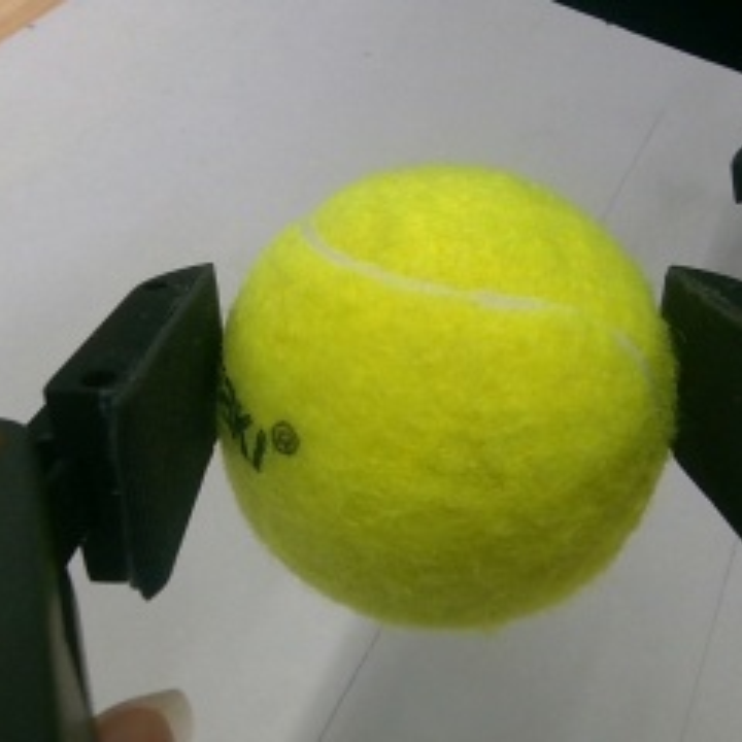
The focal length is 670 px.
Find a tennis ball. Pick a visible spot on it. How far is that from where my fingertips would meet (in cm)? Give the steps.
Where the fingertips would meet: at (425, 342), depth ≈ 10.8 cm
Tennis ball: at (446, 388), depth ≈ 6.6 cm
Forward = object depth − fingertip depth = 6.6 − 10.8 = -4.2 cm
Right of the fingertips ≈ 0.0 cm
Down from the fingertips ≈ 0.6 cm
Distance = √(forward² + right² + down²) = √((-4.2)² + 0.0² + 0.6²) = 4.2 cm
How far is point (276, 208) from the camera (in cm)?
29.0
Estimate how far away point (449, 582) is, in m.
0.070
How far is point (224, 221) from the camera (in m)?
0.284
